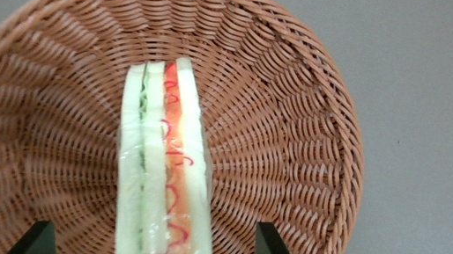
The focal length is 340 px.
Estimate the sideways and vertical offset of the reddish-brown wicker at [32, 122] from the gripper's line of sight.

4.2 inches to the left, 1.2 inches up

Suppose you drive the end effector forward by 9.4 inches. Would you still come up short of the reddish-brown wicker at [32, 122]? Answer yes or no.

No

